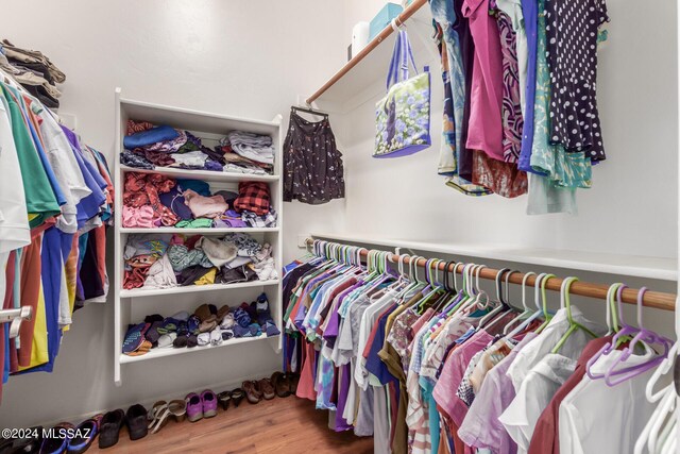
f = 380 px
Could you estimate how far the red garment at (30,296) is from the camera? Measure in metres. about 1.24 m
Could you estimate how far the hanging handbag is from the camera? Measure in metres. about 1.42 m
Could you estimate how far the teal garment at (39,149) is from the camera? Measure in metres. about 1.19 m
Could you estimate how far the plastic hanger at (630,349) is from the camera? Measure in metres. about 0.89 m
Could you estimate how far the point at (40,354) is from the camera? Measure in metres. about 1.29 m
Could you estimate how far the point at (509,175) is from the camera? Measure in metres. about 1.26 m
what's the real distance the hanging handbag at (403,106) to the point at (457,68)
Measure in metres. about 0.24 m
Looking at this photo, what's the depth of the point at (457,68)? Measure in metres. about 1.25 m
